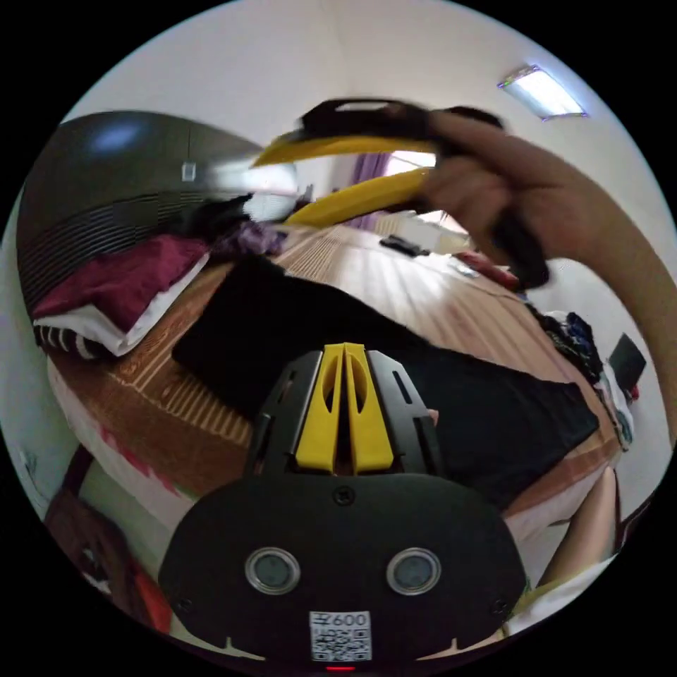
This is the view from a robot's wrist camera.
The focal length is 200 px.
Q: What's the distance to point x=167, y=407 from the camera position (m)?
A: Around 0.320 meters.
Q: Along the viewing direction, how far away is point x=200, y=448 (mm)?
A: Around 294 millimeters.
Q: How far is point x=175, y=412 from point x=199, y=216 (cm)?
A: Around 124.1 centimeters.
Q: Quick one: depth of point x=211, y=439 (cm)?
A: Around 31.5 centimeters.
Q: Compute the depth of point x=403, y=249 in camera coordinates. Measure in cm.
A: Around 208.7 centimeters.
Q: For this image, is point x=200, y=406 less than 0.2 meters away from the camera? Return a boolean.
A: False
